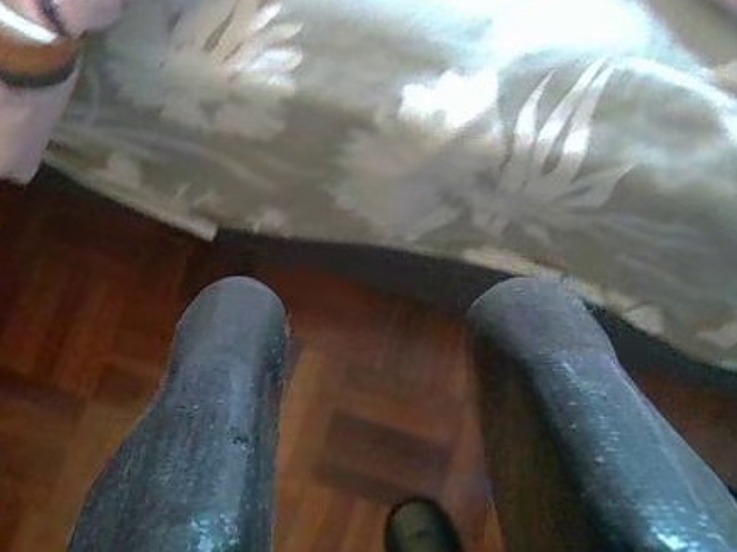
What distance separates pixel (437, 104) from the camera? About 26.2 cm.
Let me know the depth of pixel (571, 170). About 26.6 cm.
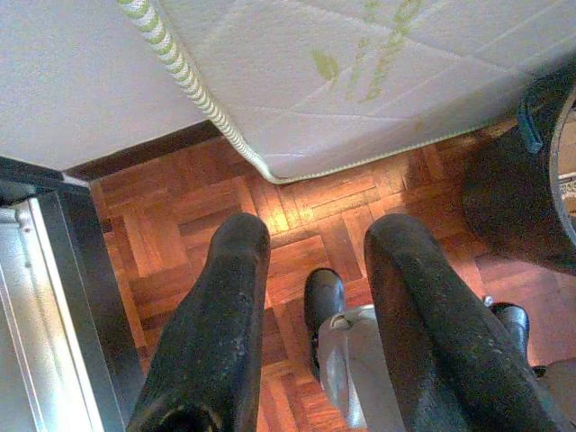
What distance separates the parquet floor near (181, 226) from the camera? About 65.4 cm.
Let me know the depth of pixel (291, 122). About 28.9 cm.
